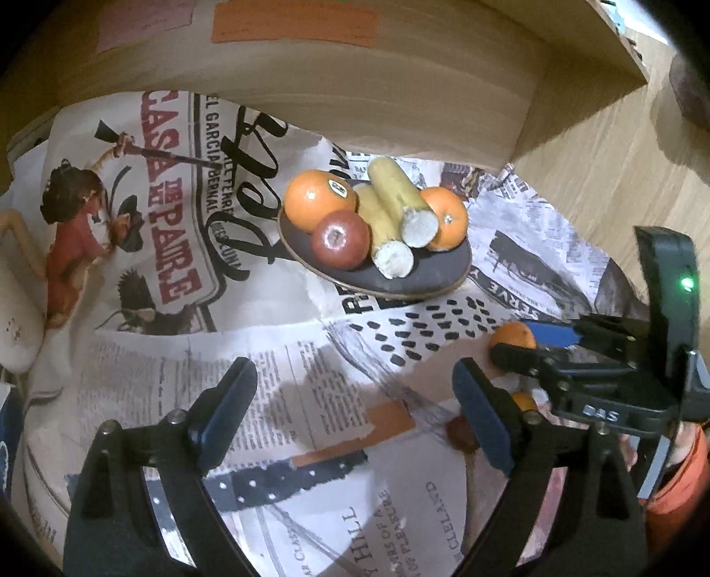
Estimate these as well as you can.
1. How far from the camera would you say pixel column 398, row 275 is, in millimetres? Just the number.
230
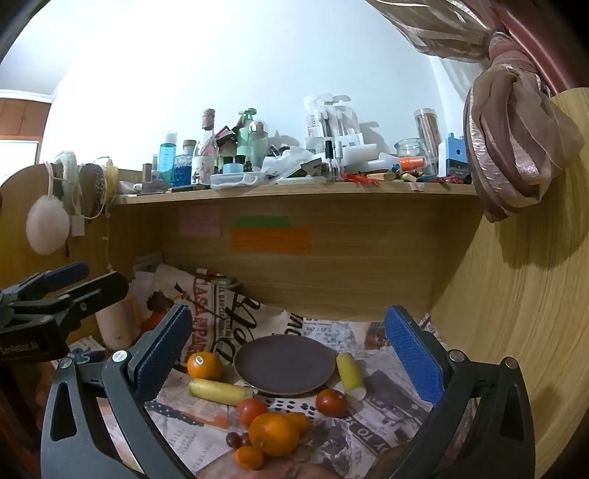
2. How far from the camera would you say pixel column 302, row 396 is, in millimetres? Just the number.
320
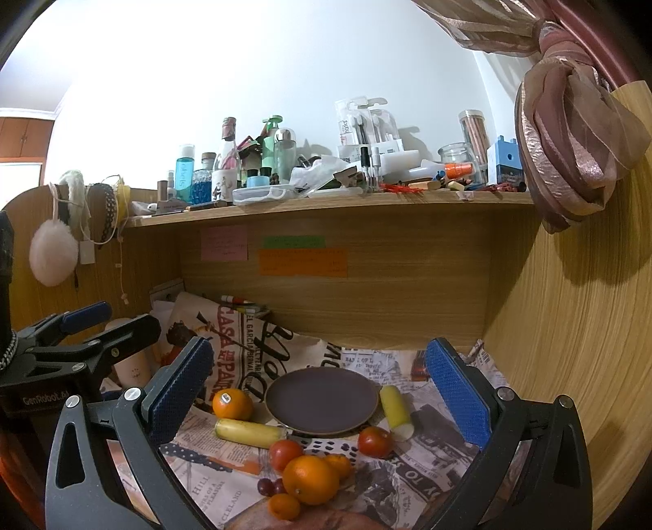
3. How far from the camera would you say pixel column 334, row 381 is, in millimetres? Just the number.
459
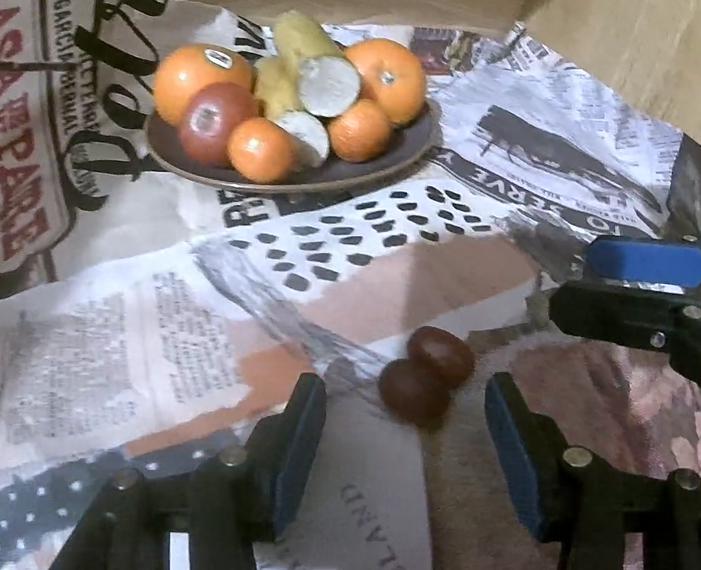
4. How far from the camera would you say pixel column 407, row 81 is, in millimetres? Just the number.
216
